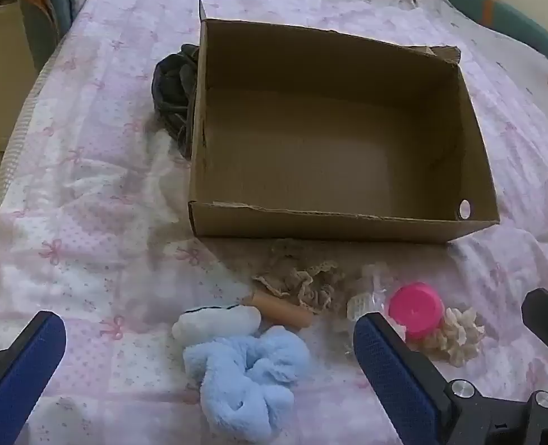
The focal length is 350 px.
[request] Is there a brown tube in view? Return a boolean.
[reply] True
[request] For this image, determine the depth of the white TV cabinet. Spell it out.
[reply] No white TV cabinet in this image
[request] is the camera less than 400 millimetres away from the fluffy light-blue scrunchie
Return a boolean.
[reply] True
